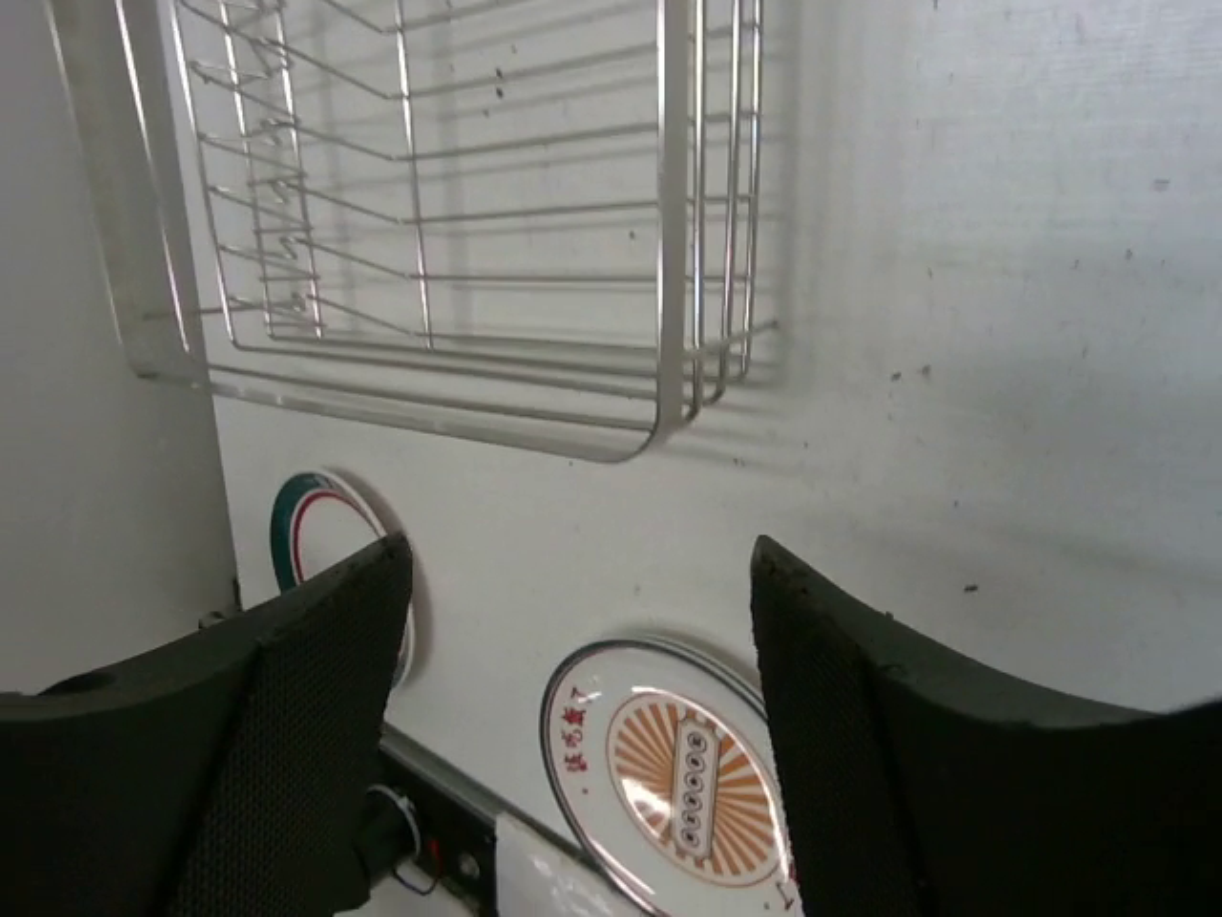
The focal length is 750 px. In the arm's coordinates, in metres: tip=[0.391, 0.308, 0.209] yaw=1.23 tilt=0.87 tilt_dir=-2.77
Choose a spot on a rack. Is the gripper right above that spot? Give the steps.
Rack: at (478, 224)
Going straight down, the gripper lands at: (893, 412)
Gap right in the image ≈ -0.227 m
Gap up in the image ≈ 0.075 m
Image right, in the arm's axes = (cos(yaw), sin(yaw)) = (cos(1.23), sin(1.23)) = (0.334, 0.942)
Image up, in the arm's axes = (-sin(yaw), cos(yaw)) = (-0.942, 0.334)
Move = gap right × image right + gap up × image up = -0.227 × (0.334, 0.942) + 0.075 × (-0.942, 0.334) = (-0.146, -0.189) m
New position = tip + move = (0.391, 0.308) + (-0.146, -0.189) = (0.245, 0.119) m
Length of the move = √((-0.146)² + (-0.189)²) = 0.239 m
Lined up (within 0.02 m)? 0.239 ≥ 0.02, so no
